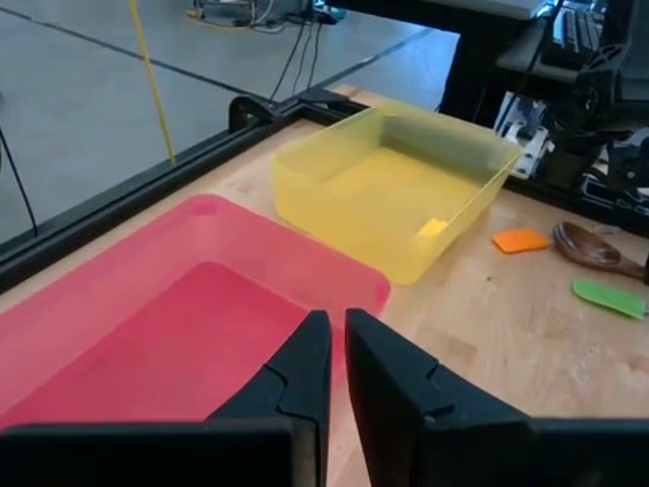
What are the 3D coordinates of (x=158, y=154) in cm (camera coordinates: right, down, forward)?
(-87.2, -46.5, 224.1)

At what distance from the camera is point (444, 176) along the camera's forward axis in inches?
23.25

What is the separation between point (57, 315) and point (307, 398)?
287 mm

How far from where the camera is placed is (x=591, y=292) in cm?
44.0

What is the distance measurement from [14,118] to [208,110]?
1103 mm

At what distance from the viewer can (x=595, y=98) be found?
0.492m

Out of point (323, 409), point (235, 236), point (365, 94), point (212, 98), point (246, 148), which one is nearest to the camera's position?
point (323, 409)

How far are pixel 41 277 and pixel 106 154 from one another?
2.072 meters

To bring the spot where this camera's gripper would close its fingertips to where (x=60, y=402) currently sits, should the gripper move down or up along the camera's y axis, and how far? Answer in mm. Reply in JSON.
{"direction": "down", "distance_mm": 86}

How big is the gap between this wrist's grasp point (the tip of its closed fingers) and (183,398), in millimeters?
228

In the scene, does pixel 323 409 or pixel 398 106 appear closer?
pixel 323 409

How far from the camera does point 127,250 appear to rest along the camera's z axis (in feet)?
1.063

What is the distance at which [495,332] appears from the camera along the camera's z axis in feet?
1.274

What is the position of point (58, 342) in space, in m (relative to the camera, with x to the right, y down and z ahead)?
(-0.186, 0.070, 0.292)

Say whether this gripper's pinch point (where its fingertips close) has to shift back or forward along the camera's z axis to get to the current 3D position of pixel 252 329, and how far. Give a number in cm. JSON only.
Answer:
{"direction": "forward", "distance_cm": 24.1}

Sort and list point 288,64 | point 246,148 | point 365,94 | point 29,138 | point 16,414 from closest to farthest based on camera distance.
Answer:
point 16,414 < point 246,148 < point 365,94 < point 29,138 < point 288,64

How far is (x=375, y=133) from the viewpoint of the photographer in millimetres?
604

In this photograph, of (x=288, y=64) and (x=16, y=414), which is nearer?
(x=16, y=414)

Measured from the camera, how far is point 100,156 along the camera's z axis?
215.4cm

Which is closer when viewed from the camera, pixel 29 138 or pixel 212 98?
pixel 29 138

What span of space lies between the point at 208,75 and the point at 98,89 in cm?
79.1

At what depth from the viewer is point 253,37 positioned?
4012 mm

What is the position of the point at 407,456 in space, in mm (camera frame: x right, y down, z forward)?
(12, 32, 66)

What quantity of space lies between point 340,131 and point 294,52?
3372 millimetres

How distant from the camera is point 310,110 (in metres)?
0.672

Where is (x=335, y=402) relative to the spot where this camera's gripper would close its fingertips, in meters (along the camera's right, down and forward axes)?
(0.006, 0.093, 0.203)

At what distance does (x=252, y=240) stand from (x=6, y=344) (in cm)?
19.1
